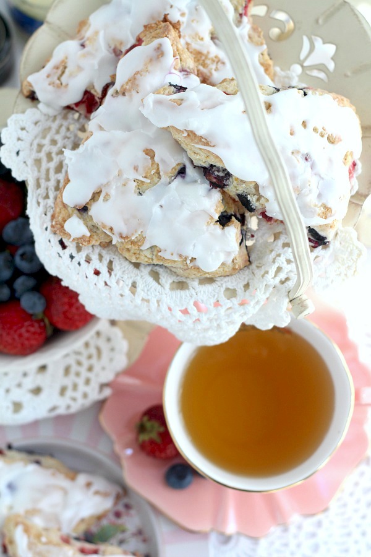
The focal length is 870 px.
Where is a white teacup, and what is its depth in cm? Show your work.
Position in the image: (291, 473)
Edges: (174, 438), (352, 395)
Size in pixels = sqrt((352 - 174)^2 + (438 - 395)^2) = 183 px
True size: about 9.3 cm
Distance from the camera = focal length * true size / size in pixels = 870 * 9.3 / 183 = 44.2 cm
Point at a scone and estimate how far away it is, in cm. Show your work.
Position in the image: (148, 177)
Edges: (120, 60), (176, 272)
Size in pixels = sqrt((176 - 120)^2 + (272 - 60)^2) = 219 px
True size: about 9.0 cm
Distance from the camera = focal length * true size / size in pixels = 870 * 9.0 / 219 = 35.8 cm
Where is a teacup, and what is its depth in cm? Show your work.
Position in the image: (261, 401)
Edges: (169, 427), (352, 384)
Size in pixels = sqrt((352 - 169)^2 + (427 - 384)^2) = 188 px
True size: about 10.0 cm
Distance from the camera = focal length * true size / size in pixels = 870 * 10.0 / 188 = 46.3 cm
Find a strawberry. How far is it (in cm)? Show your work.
Position in the image: (155, 434)
Edges: (147, 408), (163, 458)
Size in pixels = sqrt((163 - 147)^2 + (458 - 408)^2) = 52 px
True size: about 2.8 cm
Distance from the camera = focal length * true size / size in pixels = 870 * 2.8 / 52 = 46.8 cm
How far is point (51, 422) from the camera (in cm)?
50.4
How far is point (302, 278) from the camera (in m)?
0.333
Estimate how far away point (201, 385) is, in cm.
46.6
